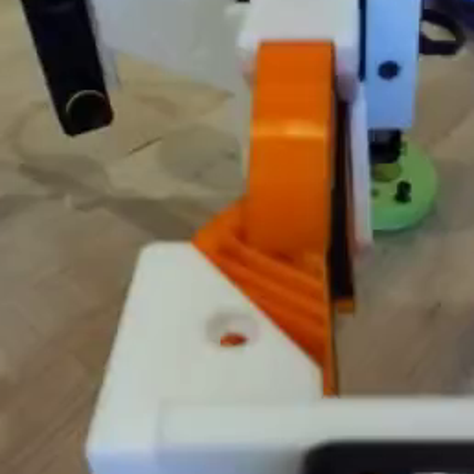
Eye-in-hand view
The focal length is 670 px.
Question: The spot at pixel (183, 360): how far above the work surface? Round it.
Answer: 21 cm

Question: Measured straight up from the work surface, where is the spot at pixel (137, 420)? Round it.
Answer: 21 cm

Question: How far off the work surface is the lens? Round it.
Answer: 28 cm

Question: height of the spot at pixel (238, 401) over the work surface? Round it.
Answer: 21 cm

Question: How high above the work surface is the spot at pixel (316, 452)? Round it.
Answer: 21 cm

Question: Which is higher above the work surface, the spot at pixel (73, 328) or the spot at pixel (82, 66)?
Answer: the spot at pixel (82, 66)

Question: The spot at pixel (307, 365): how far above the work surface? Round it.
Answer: 21 cm

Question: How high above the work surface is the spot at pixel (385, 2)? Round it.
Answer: 19 cm

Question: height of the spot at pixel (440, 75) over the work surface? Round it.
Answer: 0 cm

